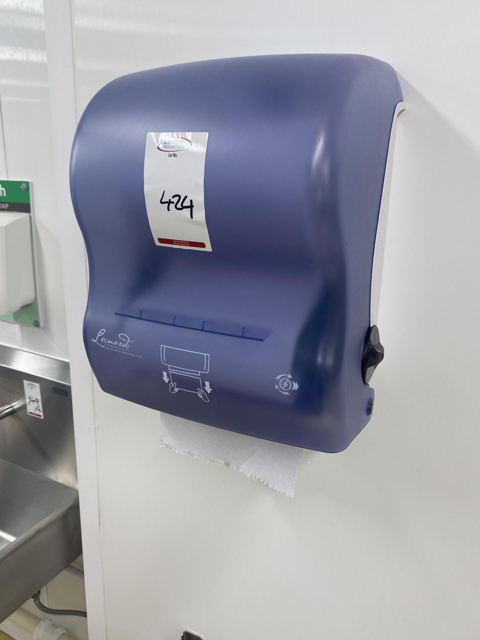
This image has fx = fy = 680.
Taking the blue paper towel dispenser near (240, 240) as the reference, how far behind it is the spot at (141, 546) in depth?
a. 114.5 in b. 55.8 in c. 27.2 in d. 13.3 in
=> d.
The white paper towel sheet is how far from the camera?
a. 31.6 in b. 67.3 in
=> a.
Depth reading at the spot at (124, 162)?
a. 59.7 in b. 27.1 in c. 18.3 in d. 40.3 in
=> b.
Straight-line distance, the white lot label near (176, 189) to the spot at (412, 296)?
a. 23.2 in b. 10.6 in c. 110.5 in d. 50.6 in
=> b.
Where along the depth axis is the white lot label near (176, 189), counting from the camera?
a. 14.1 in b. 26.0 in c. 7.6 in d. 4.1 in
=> b.
